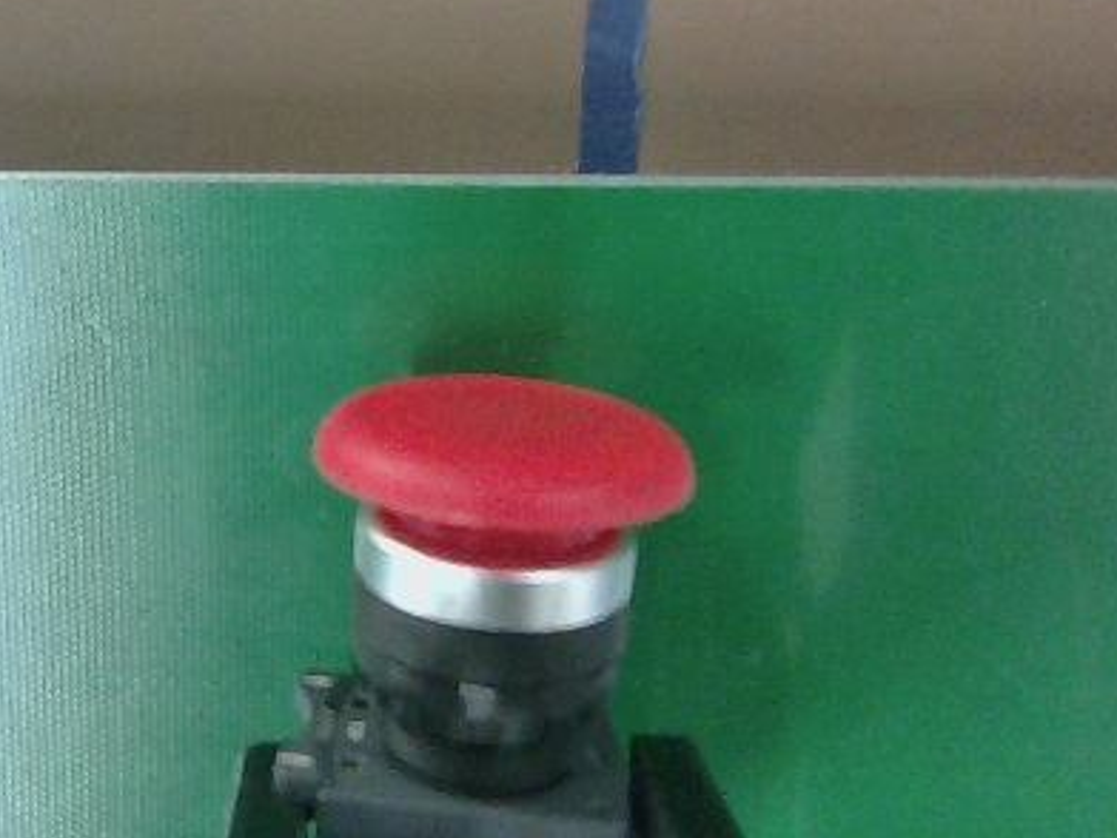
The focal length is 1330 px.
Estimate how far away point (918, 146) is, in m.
0.220
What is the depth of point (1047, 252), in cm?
15.6
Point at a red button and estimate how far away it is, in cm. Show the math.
Position in the image: (485, 468)
Edge pixels: (313, 457), (694, 486)
Apparent size = sqrt((694 - 313)^2 + (486 - 457)^2) = 382 px
Physical size: about 4.2 cm
Distance = focal length * physical size / apparent size = 1330 * 4.2 / 382 = 14.6 cm
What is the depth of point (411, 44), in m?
0.224
